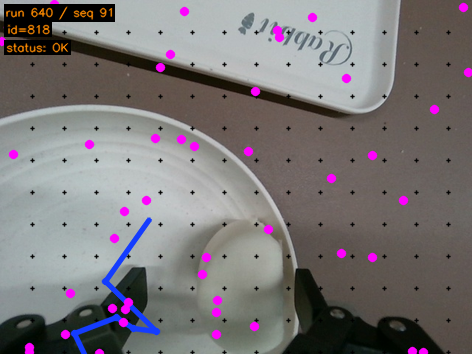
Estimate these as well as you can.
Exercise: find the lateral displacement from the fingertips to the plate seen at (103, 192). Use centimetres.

6.0 centimetres left

